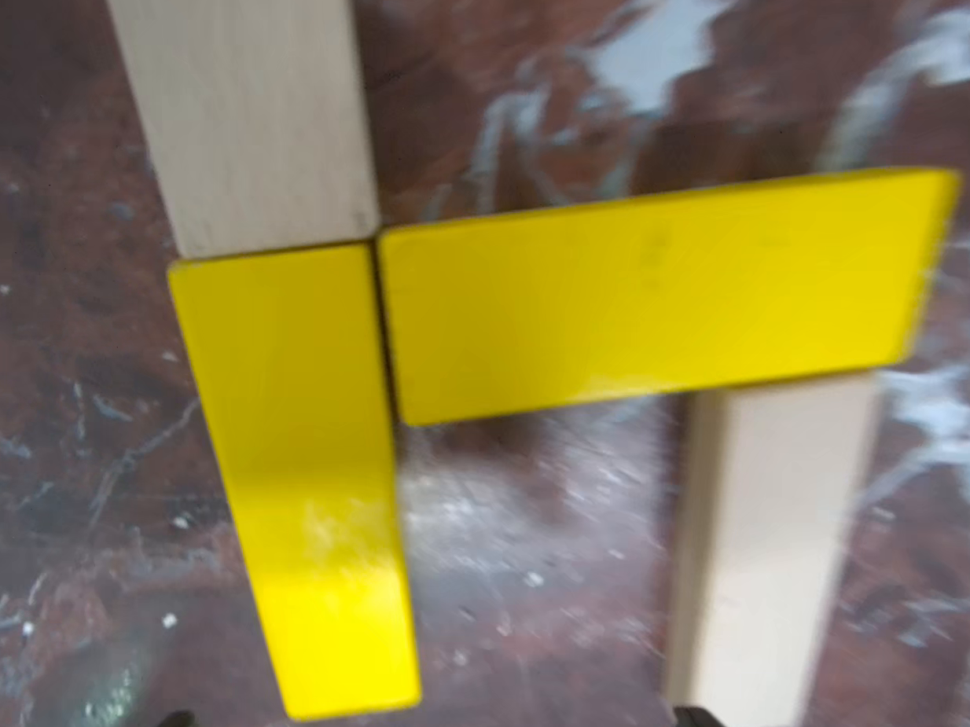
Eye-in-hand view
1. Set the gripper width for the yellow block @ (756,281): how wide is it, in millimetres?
The yellow block @ (756,281): about 31 mm.
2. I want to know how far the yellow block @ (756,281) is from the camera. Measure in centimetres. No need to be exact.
Depth: 9 cm.
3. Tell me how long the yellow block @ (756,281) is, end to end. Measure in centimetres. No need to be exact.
I'd guess 9 cm.
